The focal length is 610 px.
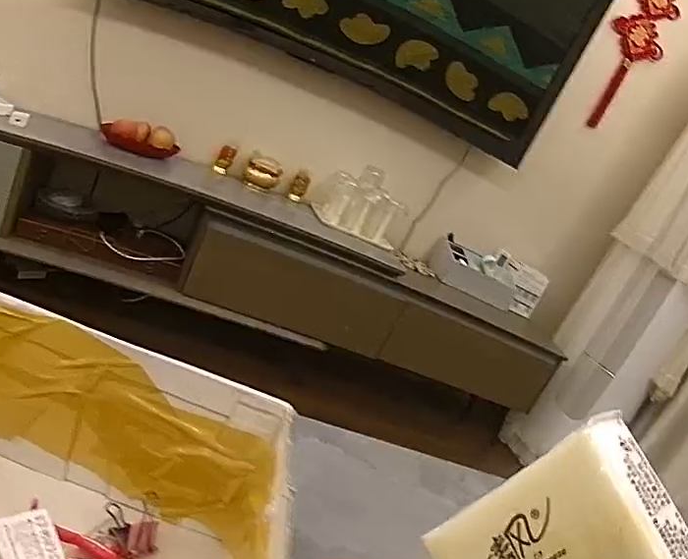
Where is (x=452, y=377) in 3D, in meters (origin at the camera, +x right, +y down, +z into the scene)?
(0.326, 0.289, 1.777)

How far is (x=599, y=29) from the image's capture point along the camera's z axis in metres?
1.850

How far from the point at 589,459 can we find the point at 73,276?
1796 mm

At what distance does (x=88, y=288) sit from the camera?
1.668 m

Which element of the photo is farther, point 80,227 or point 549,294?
point 549,294

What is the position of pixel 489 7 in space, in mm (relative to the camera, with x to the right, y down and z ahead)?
(414, -838, 1647)

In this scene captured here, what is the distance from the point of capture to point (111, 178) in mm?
1711

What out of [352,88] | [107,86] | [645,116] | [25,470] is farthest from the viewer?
[645,116]

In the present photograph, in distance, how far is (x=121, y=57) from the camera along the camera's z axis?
62.80 inches

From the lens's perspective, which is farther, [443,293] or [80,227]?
[443,293]

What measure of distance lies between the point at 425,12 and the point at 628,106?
0.855 meters

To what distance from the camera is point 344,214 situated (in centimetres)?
175.0

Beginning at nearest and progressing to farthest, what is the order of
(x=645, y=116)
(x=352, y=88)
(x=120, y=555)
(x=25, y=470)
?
(x=120, y=555) → (x=25, y=470) → (x=352, y=88) → (x=645, y=116)

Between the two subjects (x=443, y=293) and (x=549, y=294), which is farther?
(x=549, y=294)

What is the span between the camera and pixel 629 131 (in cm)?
200.6

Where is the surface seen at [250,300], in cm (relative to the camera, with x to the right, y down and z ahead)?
(-24.2, 5.0, 156.1)

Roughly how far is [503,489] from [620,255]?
1963 millimetres

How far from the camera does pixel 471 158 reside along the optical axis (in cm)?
194.0

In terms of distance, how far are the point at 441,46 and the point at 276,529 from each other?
5.393 feet

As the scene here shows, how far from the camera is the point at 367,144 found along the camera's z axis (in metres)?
1.858

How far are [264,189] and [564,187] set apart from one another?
102.8cm

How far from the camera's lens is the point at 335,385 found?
5.902ft

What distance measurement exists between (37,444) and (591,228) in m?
2.100
